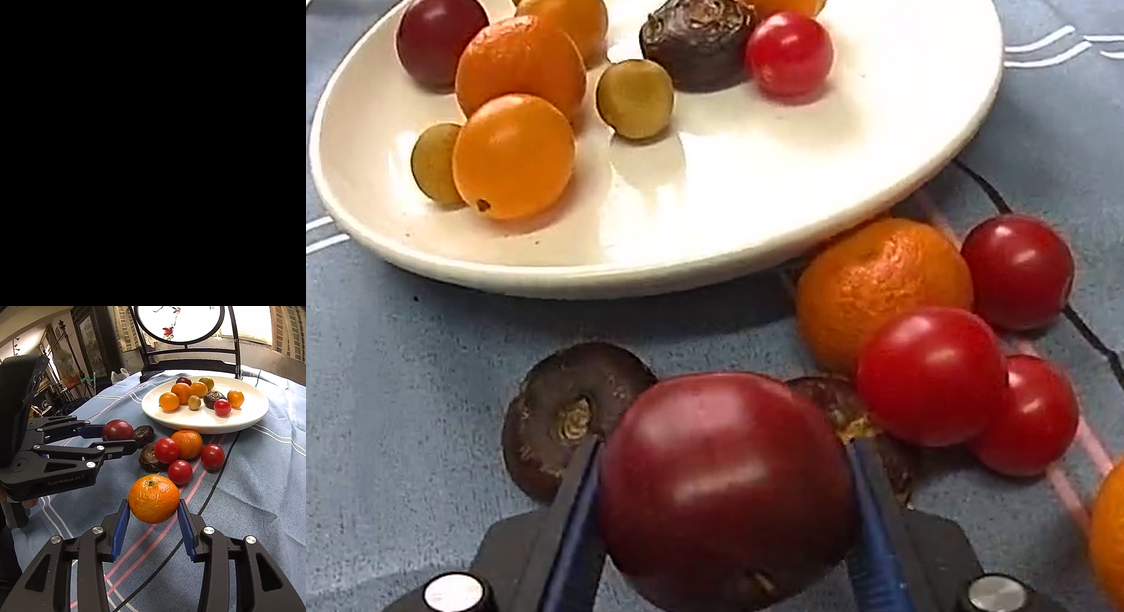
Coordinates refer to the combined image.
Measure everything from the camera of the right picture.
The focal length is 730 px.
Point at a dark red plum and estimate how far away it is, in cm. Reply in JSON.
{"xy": [726, 495], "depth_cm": 9.2}
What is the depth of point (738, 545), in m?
0.091
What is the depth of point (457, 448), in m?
0.178
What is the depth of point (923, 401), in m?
0.138
